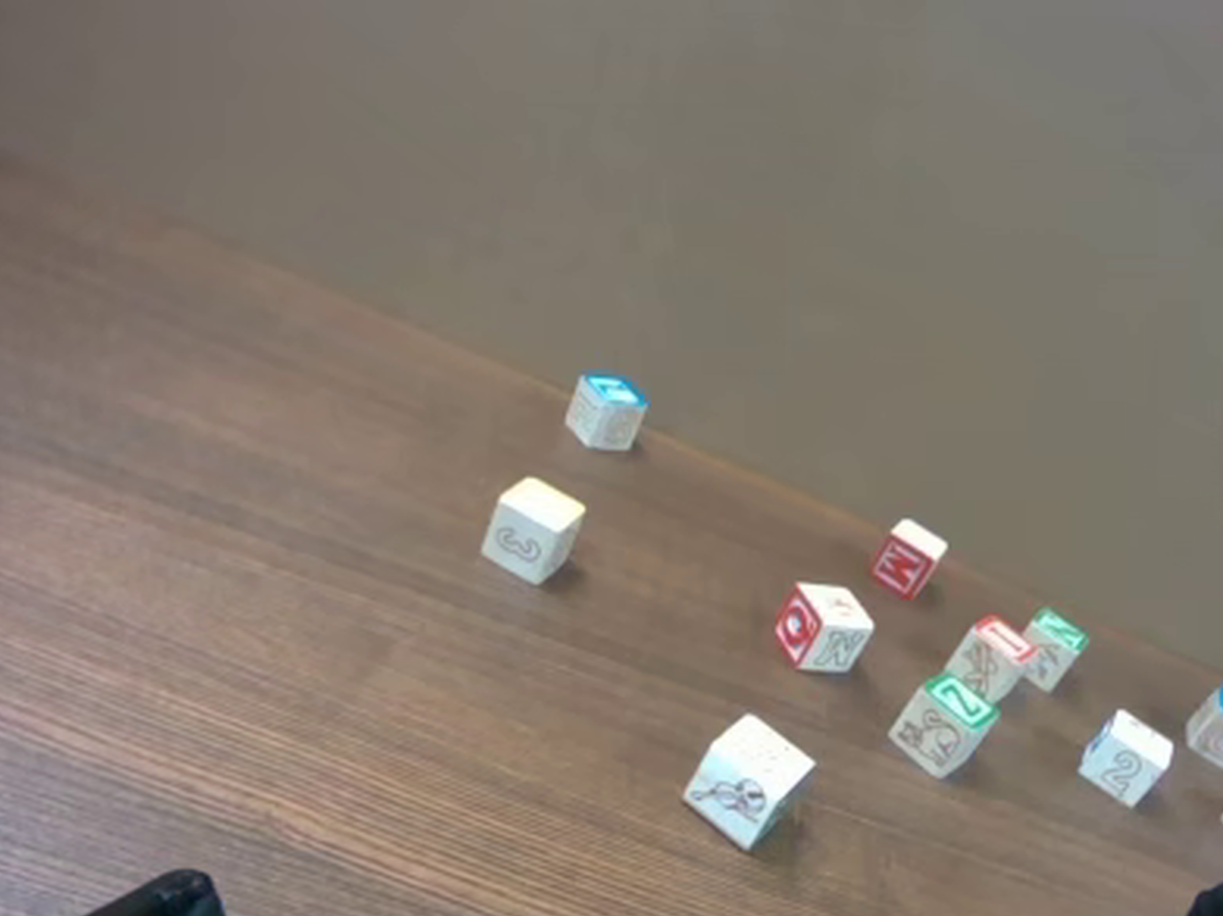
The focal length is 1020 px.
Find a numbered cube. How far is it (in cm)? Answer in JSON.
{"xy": [749, 780], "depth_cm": 34.4}
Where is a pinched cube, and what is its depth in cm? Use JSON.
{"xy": [827, 623], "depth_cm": 45.1}
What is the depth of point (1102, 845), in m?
0.450
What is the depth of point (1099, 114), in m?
0.519
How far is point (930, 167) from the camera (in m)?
0.538
